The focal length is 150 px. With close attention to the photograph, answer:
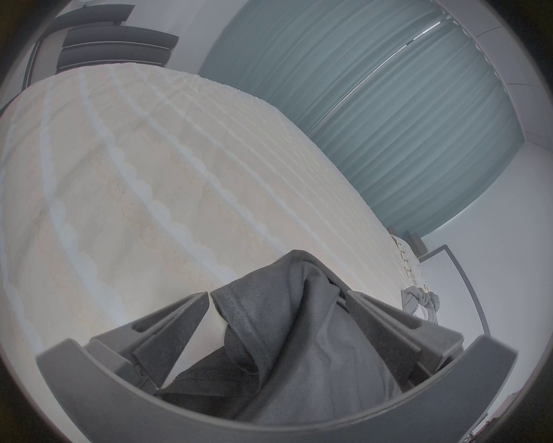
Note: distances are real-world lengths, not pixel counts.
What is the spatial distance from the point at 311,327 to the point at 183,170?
20.9cm

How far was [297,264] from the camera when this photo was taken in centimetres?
16.4

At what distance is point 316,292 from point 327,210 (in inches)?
10.02

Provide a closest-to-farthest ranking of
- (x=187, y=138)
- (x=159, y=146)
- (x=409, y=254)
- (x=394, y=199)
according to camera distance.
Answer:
(x=159, y=146), (x=187, y=138), (x=409, y=254), (x=394, y=199)

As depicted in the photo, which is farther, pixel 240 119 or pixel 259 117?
pixel 259 117

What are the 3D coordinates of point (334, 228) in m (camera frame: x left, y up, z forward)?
(-0.133, -0.016, 0.330)

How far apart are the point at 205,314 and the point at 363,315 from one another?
0.350 ft

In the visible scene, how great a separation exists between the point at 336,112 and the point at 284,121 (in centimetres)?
66.2

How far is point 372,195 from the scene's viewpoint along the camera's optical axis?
1.35 metres

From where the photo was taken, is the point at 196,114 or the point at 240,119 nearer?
the point at 196,114

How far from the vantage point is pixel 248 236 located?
0.16 m

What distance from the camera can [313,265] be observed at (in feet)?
0.58

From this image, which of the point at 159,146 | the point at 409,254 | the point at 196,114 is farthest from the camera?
the point at 409,254

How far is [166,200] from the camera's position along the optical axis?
0.12 m

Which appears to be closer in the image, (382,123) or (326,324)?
(326,324)

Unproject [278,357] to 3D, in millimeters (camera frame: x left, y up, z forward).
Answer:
(-2, -111, 95)

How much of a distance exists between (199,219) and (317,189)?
34.0 cm

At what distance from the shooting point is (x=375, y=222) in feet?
2.92

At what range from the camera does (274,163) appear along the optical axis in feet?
1.04

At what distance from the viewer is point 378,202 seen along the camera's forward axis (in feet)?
4.44

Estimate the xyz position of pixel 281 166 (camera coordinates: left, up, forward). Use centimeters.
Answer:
(-1.3, 12.7, 33.4)

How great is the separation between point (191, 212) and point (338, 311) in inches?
8.72

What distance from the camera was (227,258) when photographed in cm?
13.3
